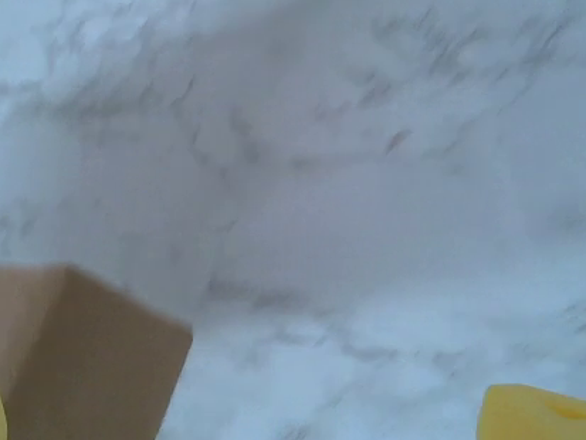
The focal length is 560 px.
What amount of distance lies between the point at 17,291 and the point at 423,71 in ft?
0.693

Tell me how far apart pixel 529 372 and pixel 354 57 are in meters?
0.172

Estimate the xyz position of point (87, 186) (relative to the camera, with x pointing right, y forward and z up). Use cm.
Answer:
(-15.9, 41.9, 2.6)

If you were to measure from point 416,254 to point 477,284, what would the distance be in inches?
1.21

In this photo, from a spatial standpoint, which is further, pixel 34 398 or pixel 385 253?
pixel 385 253

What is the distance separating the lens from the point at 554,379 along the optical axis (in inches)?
9.76

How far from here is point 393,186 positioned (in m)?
0.285

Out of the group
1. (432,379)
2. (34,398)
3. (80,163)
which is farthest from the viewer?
(80,163)

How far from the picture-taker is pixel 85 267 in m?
0.420

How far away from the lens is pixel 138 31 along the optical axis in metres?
0.387

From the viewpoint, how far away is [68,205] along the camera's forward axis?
43.2cm

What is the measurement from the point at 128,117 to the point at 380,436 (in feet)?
0.869

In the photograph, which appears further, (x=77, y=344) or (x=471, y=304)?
(x=471, y=304)

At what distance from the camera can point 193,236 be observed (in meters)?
0.359

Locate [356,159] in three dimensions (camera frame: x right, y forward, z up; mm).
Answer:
(33, 295, 32)

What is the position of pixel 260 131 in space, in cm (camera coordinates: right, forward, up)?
(-2.0, 32.9, 5.3)

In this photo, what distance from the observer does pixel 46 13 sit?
1.473 ft

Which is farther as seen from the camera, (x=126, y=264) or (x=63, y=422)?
(x=126, y=264)

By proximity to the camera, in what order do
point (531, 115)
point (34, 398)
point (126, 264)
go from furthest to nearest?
1. point (126, 264)
2. point (531, 115)
3. point (34, 398)

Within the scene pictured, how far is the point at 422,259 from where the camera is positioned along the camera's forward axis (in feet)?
0.911

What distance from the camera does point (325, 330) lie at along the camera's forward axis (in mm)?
307

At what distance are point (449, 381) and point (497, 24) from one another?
16.5cm

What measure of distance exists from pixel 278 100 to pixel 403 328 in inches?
5.62
